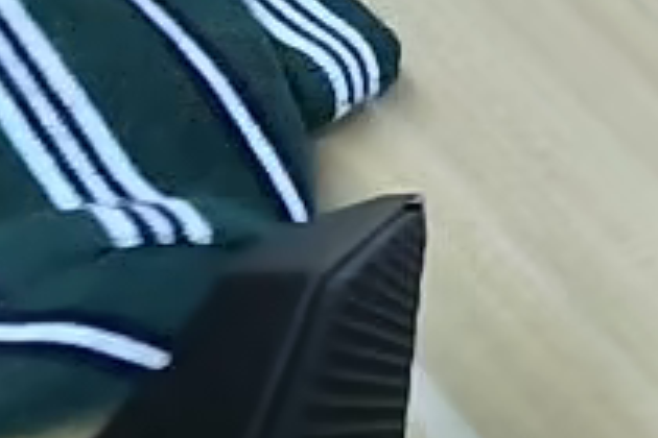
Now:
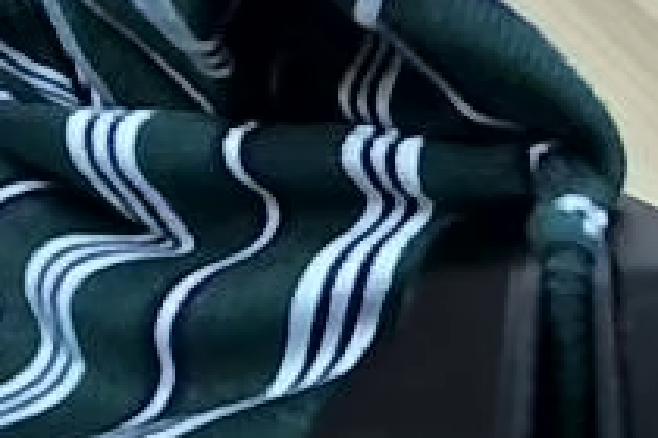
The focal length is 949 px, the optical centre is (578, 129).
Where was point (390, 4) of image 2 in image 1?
moved
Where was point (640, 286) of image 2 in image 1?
on the gripper
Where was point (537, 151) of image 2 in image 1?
on the gripper
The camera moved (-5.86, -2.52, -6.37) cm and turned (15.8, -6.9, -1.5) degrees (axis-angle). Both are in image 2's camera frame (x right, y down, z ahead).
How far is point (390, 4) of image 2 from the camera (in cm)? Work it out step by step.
Match in image 1: it moved, so can't triangulate
Depth by eye ≈ 8.9 cm
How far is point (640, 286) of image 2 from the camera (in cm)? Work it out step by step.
Match in image 1: it moves with the camera, so can't triangulate
Depth by eye ≈ 7.5 cm
